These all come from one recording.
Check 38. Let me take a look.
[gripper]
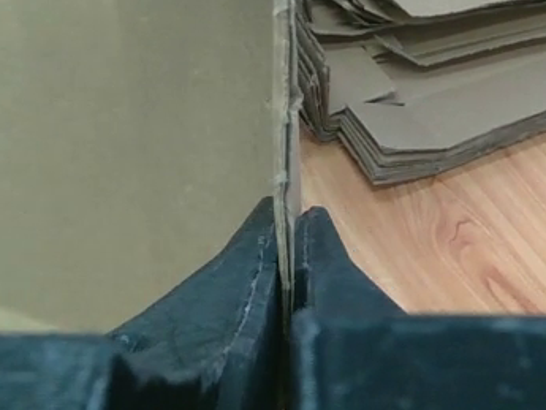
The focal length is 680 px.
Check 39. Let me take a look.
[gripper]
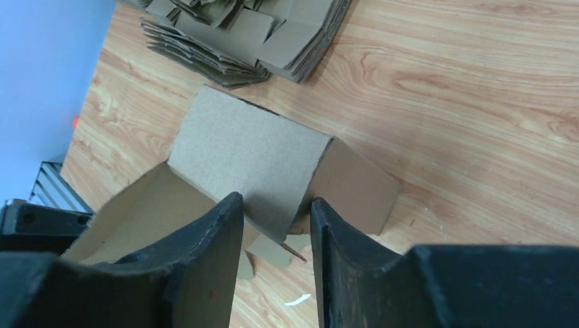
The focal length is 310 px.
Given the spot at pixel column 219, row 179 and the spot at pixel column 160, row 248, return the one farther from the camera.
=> The spot at pixel column 219, row 179.
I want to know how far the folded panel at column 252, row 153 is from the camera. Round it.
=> 16 cm.
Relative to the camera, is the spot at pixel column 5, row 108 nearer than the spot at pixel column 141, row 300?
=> No.
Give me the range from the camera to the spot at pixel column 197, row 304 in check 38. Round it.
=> 9 cm.
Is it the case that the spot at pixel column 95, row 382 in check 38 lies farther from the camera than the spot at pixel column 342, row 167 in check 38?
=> No.
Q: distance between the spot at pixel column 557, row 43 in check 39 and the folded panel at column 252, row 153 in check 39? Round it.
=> 26 cm.
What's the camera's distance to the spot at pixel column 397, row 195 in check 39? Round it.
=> 29 cm.
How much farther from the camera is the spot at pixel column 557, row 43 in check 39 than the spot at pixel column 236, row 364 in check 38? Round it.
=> 17 cm.
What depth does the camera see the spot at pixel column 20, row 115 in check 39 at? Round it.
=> 59 cm.
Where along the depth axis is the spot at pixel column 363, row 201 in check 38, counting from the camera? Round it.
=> 48 cm.
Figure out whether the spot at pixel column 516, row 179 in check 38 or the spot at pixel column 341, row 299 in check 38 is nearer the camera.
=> The spot at pixel column 341, row 299 in check 38.
